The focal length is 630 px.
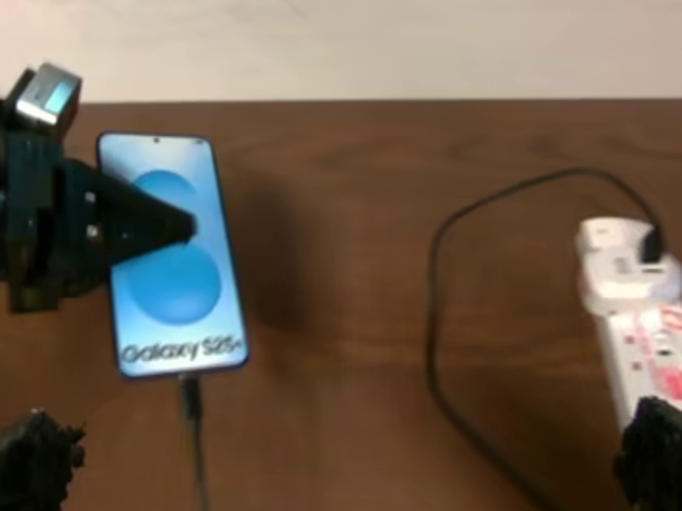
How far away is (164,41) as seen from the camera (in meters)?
0.664

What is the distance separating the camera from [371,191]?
24.61 inches

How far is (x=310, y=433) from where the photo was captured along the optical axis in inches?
18.42

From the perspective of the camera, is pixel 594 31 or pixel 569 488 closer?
pixel 569 488

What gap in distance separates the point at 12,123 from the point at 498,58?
491mm

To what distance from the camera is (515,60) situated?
658 mm

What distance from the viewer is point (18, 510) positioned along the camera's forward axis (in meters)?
0.080

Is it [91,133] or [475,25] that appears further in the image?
[91,133]

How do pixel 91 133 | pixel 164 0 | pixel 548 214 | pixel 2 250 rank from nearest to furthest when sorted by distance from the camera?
pixel 2 250, pixel 548 214, pixel 164 0, pixel 91 133

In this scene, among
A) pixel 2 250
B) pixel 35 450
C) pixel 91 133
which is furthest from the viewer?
pixel 91 133

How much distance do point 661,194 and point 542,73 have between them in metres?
0.180

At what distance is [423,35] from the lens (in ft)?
2.105

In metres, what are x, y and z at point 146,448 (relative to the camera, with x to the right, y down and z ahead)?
(-0.147, 0.146, 0.471)

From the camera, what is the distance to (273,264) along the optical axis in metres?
0.575

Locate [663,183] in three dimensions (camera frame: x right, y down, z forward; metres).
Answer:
(0.309, -0.069, 0.599)

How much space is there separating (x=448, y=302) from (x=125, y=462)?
0.285 metres

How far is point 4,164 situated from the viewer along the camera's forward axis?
306 mm

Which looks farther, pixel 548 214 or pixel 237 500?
pixel 548 214

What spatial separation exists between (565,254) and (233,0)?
0.408m

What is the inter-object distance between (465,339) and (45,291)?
31.8 centimetres

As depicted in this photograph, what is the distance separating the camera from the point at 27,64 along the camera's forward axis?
696mm

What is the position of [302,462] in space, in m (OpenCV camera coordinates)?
(-0.028, 0.149, 0.454)

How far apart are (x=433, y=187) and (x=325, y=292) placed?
162mm
